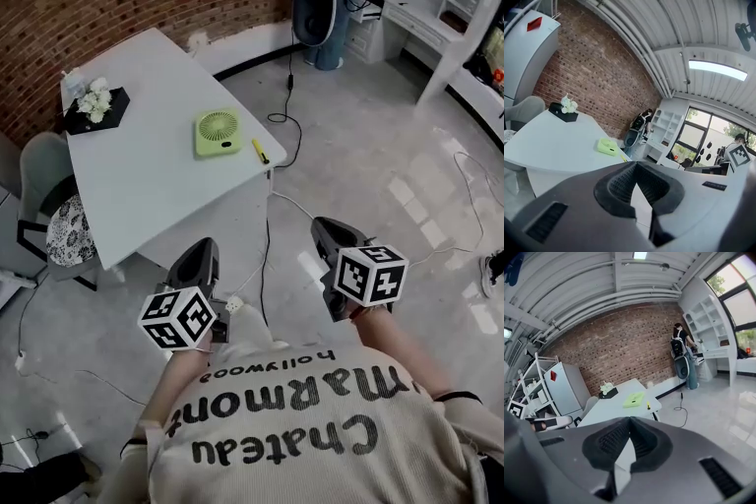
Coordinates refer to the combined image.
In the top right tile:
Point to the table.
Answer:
[546,143]

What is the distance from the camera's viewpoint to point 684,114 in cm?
225.9

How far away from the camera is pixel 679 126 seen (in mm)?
2081

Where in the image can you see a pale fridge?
(511, 64)

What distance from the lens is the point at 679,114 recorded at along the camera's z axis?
2125mm

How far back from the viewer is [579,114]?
92.2 centimetres

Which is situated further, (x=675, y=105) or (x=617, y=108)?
(x=675, y=105)

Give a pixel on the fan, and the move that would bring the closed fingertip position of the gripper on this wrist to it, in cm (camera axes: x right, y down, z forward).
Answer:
(608, 147), offset (-14.3, 7.4, 31.6)

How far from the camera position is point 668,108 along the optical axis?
8.715 feet

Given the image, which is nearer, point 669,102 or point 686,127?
point 686,127

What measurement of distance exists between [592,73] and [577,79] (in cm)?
28.0

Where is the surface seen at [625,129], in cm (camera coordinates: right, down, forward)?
(-13.5, 9.2, 214.1)

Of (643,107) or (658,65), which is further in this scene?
(643,107)

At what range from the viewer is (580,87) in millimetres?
1077

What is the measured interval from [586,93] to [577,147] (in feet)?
3.994

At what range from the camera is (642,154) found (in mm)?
2339

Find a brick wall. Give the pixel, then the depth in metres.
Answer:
(600, 74), 1.186 metres

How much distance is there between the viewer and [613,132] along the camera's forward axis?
1910 mm

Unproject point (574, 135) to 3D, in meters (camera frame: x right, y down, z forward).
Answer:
(-0.347, 0.057, 0.411)

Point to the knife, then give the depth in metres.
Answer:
[622,157], 0.447 metres

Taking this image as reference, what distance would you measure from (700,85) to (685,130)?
165.9 cm

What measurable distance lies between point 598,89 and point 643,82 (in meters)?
1.265
